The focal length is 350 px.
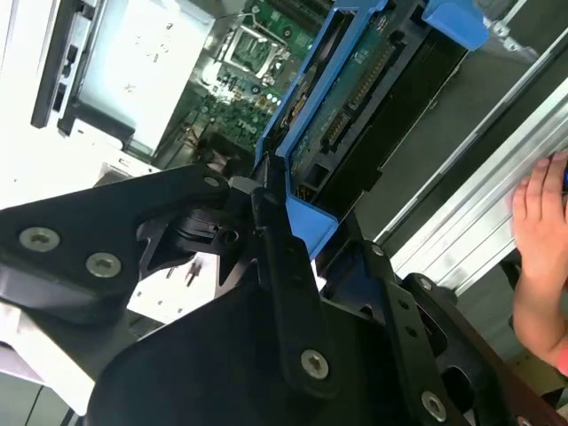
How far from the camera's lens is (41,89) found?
0.288 m

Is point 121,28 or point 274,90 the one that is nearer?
point 121,28

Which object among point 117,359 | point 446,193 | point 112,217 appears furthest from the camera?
point 446,193

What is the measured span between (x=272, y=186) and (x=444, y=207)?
1.598ft

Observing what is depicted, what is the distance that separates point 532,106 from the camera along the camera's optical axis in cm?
28.7

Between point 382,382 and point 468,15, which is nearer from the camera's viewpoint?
point 382,382

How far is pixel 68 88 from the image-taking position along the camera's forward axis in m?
0.292

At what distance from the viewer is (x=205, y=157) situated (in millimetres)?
383

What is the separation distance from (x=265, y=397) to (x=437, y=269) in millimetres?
608

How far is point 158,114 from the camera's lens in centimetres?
31.2

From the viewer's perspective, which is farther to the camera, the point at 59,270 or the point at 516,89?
the point at 516,89

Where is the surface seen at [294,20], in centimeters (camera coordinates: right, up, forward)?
(1.3, 21.4, 39.2)

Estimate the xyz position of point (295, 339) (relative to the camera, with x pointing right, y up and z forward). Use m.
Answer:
(0.002, -0.024, 0.066)

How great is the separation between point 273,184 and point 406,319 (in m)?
0.063

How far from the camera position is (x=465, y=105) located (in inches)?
13.93

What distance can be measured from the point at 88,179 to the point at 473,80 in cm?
52.5

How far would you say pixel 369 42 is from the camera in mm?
121

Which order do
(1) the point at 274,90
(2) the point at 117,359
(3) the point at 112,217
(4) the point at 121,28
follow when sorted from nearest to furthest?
(2) the point at 117,359
(3) the point at 112,217
(4) the point at 121,28
(1) the point at 274,90

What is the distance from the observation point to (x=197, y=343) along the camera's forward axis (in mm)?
65

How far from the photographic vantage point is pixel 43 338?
0.061 m

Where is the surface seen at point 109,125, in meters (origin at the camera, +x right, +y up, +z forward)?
(-0.153, 0.076, 0.311)

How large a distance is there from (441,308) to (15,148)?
1.962ft

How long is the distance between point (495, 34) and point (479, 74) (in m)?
0.091
